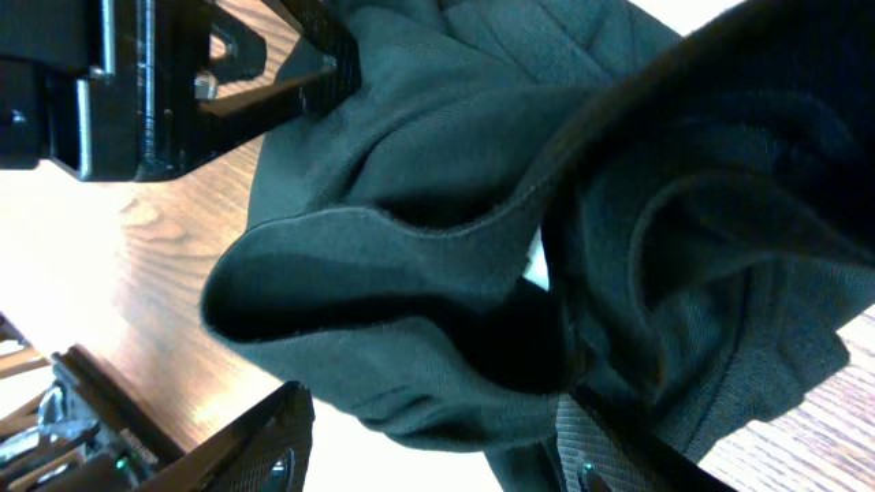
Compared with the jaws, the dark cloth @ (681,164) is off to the right.
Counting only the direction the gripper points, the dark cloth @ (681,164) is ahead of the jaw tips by 57 millimetres.
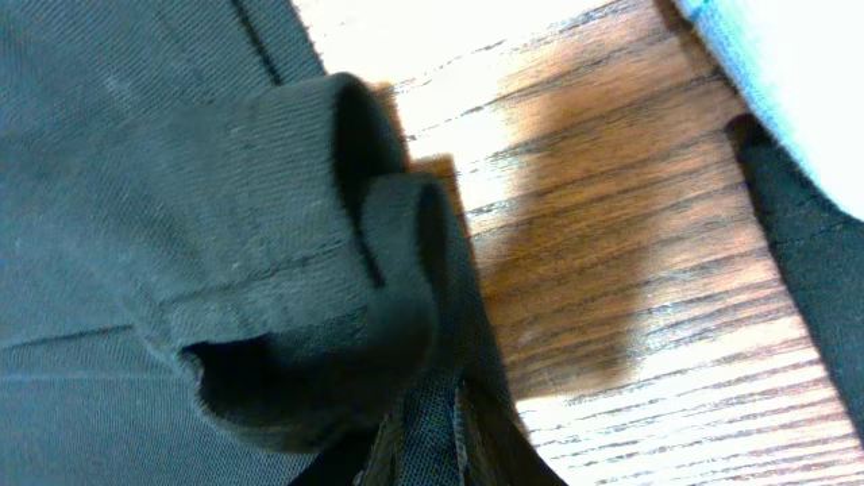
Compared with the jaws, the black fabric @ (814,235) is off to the right.
